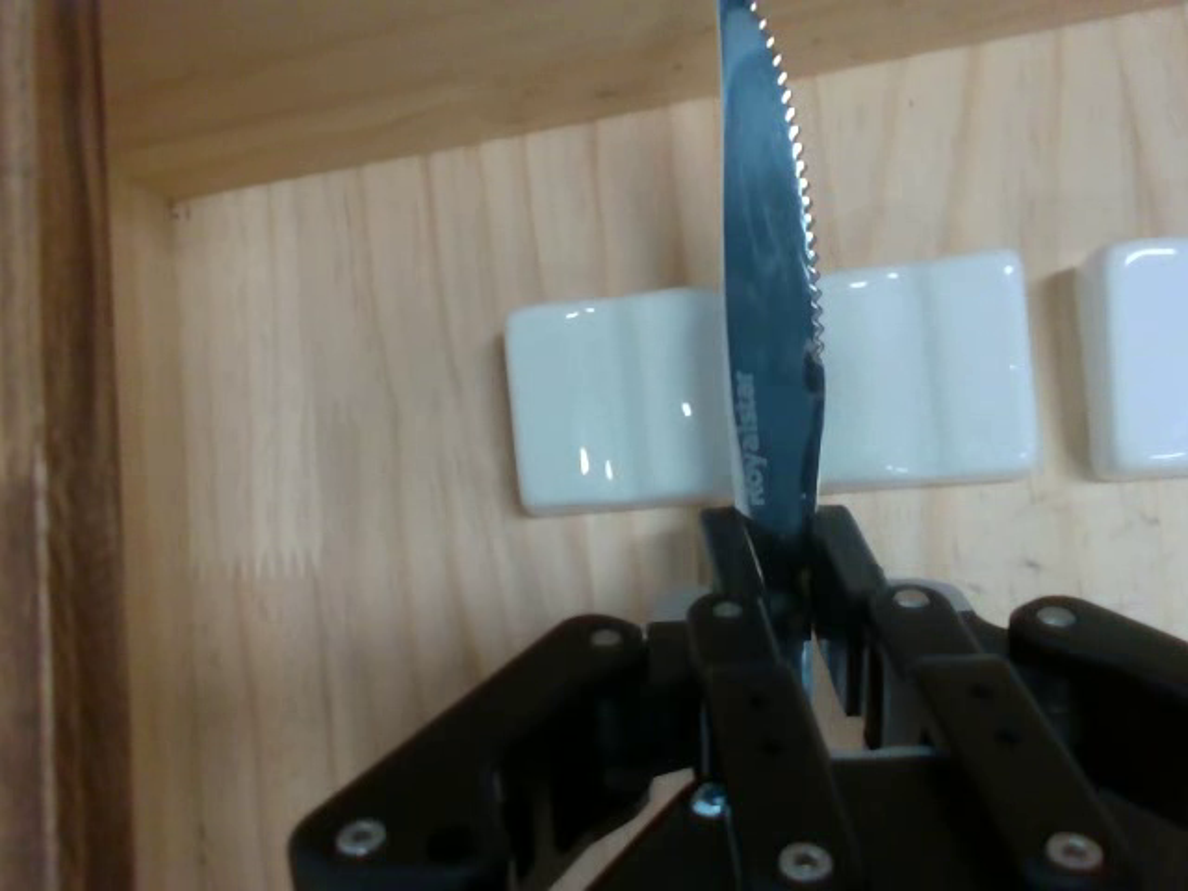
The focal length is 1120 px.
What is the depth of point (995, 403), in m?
0.21
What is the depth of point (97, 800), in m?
0.15
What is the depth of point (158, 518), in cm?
25.4
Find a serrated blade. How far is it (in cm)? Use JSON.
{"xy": [773, 307], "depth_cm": 18.1}
